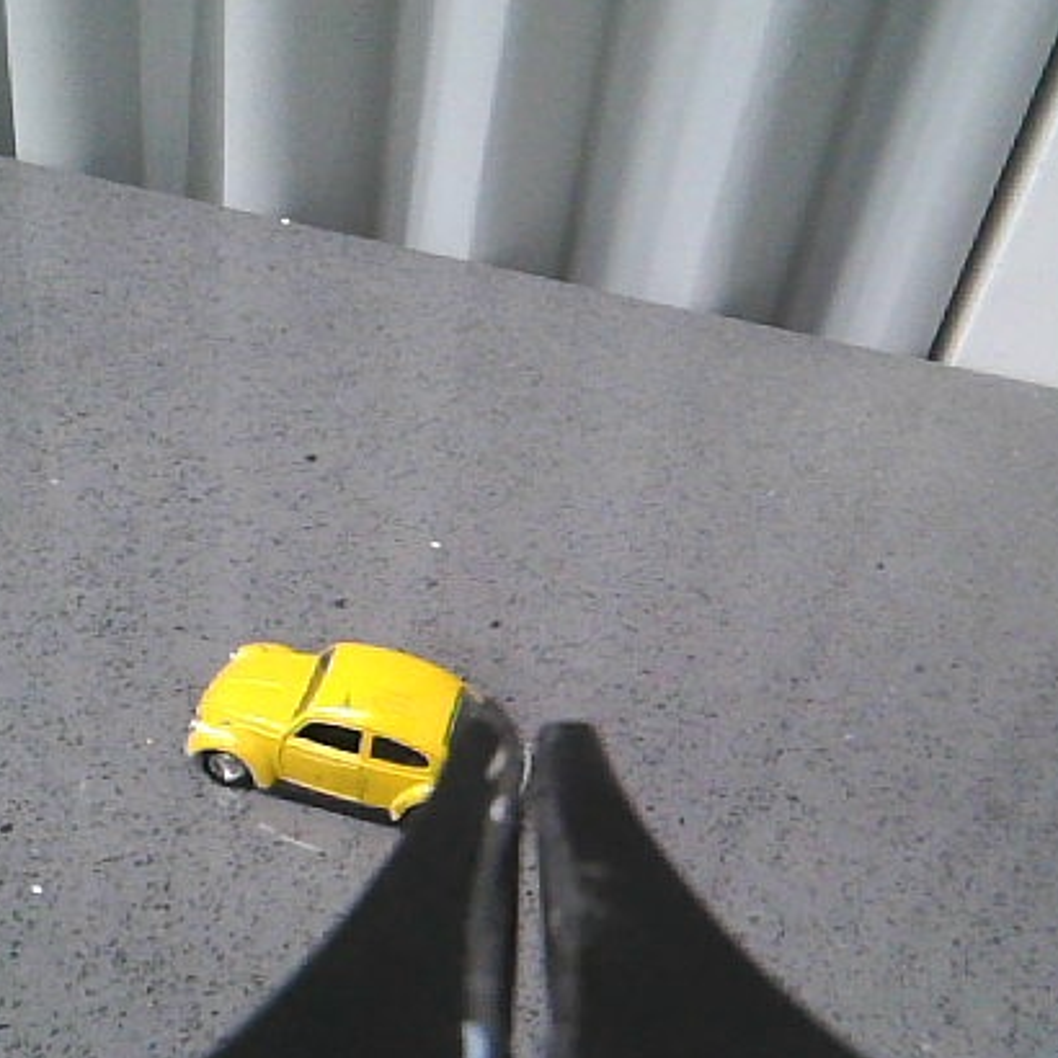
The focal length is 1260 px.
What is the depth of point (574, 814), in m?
0.093
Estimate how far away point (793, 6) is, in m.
0.625
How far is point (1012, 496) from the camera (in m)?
0.618
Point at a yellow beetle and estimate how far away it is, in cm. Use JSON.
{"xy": [349, 721], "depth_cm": 39.0}
